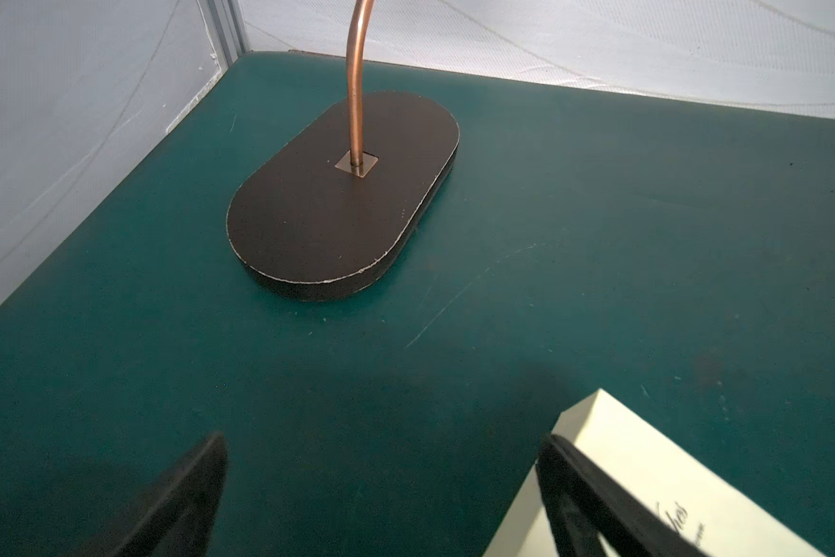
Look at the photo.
(1) How far are the gripper fingertips from the cream box seen at 649,466 in millimeters?
Solution: 100 mm.
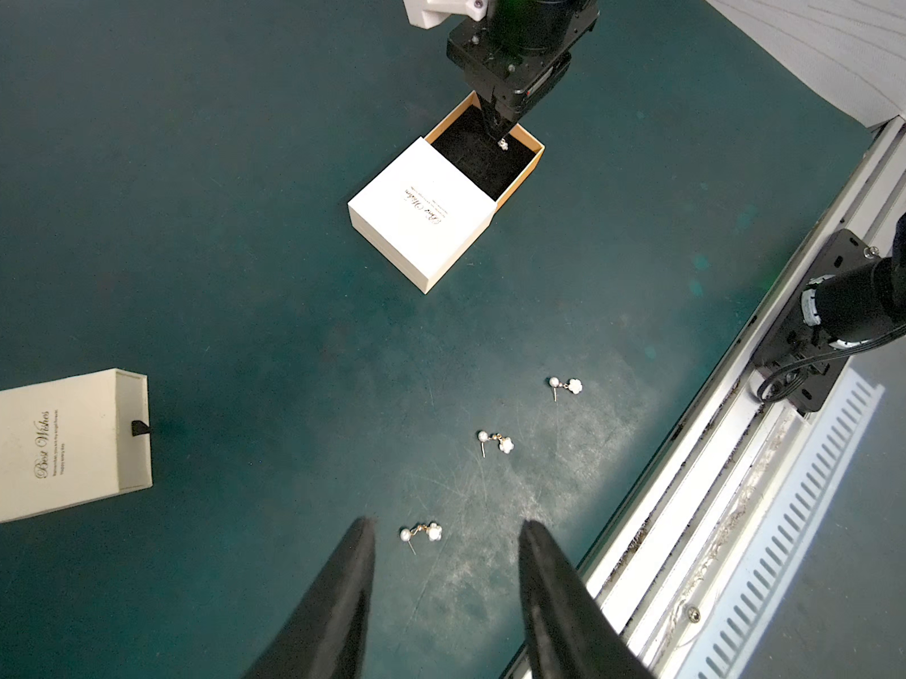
(2) How far are the gripper fingertips from the drawer-style jewelry box seen at 422,210 in millimeters?
Solution: 268 mm.
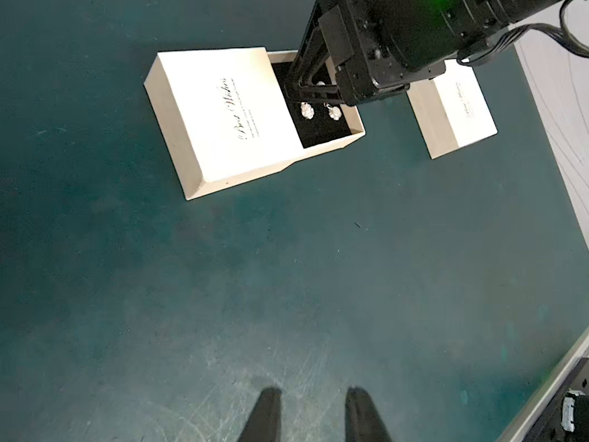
(3) How far are the gripper fingertips from the cream drawer-style jewelry box seen at 219,124 in millimeters?
Solution: 172 mm.
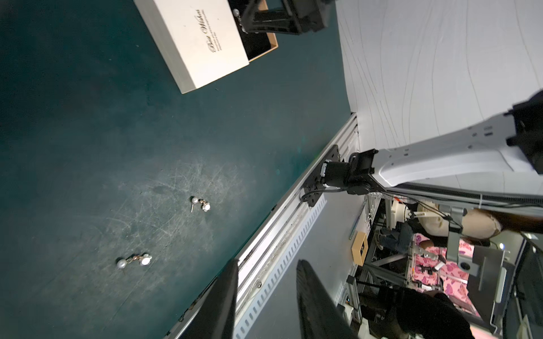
(4) How far are the gripper fingertips from the loose earrings seen at 200,203 in millimeters?
Solution: 185 mm.
